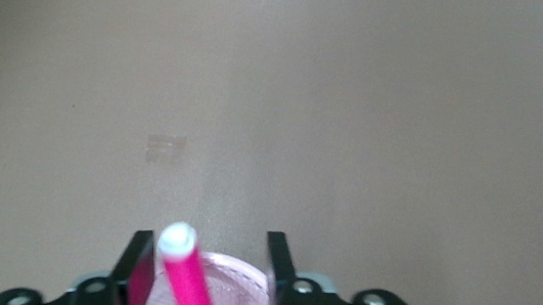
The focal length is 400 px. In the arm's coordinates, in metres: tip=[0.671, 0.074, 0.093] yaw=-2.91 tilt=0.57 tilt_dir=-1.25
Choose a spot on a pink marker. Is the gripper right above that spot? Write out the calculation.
Pink marker: at (190, 288)
Spot straight below the gripper: (211, 255)
Gap right in the image: about -0.008 m
Gap up in the image: about -0.012 m
Image right, in the arm's axes = (cos(yaw), sin(yaw)) = (cos(-2.91), sin(-2.91)) = (-0.973, -0.230)
Image up, in the arm's axes = (-sin(yaw), cos(yaw)) = (0.230, -0.973)
Move = gap right * image right + gap up * image up = -0.008 * (-0.973, -0.230) + (-0.012) * (0.230, -0.973) = (0.005, 0.014) m
Goal = tip + move = (0.671, 0.074) + (0.005, 0.014) = (0.676, 0.088) m
Distance to move = sqrt(0.005^2 + 0.014^2) = 0.015 m
Lined up (within 0.02 m)? 0.015 < 0.02, so yes
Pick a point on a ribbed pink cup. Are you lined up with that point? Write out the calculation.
Ribbed pink cup: at (237, 298)
Spot straight below the gripper: (211, 255)
Gap right in the image: about 0.009 m
Gap up in the image: about -0.015 m
Image right, in the arm's axes = (cos(yaw), sin(yaw)) = (cos(-2.91), sin(-2.91)) = (-0.973, -0.230)
Image up, in the arm's axes = (-sin(yaw), cos(yaw)) = (0.230, -0.973)
Move = gap right * image right + gap up * image up = 0.009 * (-0.973, -0.230) + (-0.015) * (0.230, -0.973) = (-0.012, 0.013) m
Goal = tip + move = (0.671, 0.074) + (-0.012, 0.013) = (0.659, 0.087) m
Distance to move = sqrt((-0.012)^2 + 0.013^2) = 0.018 m
Lined up (within 0.02 m)? 0.018 < 0.02, so yes
